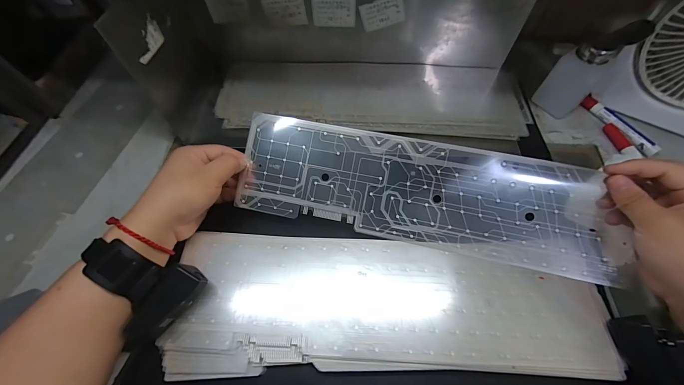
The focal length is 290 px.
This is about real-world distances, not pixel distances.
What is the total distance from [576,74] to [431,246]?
32.4 centimetres

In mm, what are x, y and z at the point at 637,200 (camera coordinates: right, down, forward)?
(269, 7, 267)

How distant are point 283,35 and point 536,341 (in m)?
0.491

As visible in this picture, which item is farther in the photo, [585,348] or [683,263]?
[585,348]

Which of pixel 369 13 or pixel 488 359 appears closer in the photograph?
pixel 488 359

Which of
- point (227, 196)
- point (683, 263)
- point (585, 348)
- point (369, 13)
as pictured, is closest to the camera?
point (683, 263)

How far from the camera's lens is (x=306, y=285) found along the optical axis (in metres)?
0.298

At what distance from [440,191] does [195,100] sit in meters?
0.393

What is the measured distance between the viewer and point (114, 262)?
0.253 metres

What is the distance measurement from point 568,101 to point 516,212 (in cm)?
24.5

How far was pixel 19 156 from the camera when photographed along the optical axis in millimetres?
415

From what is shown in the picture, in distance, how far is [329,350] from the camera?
26.6 centimetres

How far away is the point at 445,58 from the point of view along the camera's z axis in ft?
1.530

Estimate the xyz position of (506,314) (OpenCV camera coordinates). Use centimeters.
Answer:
(15.8, 11.7, 28.2)

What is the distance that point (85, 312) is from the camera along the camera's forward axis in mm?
245

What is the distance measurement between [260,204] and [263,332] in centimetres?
13.4

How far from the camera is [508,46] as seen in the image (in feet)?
1.446

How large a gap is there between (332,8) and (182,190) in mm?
316

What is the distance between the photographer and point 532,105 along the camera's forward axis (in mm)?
457

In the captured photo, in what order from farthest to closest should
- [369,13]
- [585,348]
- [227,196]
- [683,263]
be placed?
[369,13], [227,196], [585,348], [683,263]

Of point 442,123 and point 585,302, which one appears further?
point 442,123

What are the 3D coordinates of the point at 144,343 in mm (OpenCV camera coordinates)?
(-182, 138, 270)

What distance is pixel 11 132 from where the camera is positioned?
422mm
